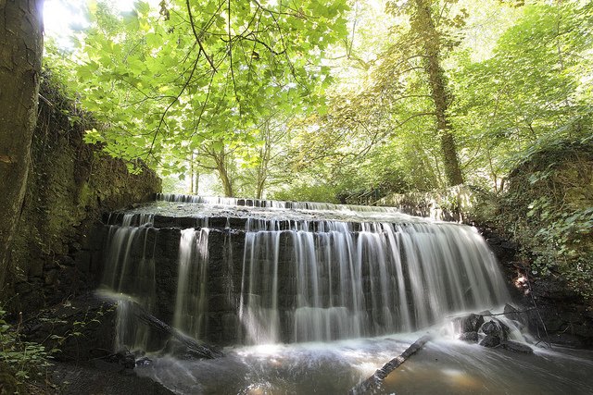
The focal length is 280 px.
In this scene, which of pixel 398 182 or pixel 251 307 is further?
pixel 398 182

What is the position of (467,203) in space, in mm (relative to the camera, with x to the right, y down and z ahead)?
(5262, 171, 8727)

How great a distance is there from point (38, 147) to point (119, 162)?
2.21 meters

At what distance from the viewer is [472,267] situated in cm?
738

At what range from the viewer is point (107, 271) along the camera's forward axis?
18.3ft

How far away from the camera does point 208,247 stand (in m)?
5.40

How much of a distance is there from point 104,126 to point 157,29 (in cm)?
416

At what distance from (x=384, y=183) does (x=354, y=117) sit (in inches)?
265

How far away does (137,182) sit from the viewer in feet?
25.9

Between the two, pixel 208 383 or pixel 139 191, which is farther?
pixel 139 191

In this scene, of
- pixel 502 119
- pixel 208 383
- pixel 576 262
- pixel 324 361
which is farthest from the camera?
pixel 502 119

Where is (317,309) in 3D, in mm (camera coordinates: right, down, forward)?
(422, 2268, 5734)

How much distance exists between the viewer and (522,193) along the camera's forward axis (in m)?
7.34

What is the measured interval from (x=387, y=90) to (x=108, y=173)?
7264 mm

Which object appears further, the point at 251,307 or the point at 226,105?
the point at 251,307

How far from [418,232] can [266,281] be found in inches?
165

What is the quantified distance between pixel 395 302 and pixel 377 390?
3.00m

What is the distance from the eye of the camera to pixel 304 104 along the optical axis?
3.13 metres

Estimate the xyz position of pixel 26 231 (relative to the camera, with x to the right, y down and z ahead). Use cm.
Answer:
(-405, 51, 425)

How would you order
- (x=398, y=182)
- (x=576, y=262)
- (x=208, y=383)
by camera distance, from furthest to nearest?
(x=398, y=182)
(x=576, y=262)
(x=208, y=383)

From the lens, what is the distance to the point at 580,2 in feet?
24.8

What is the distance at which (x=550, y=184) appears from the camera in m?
6.70

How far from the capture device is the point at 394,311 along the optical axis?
6184 mm
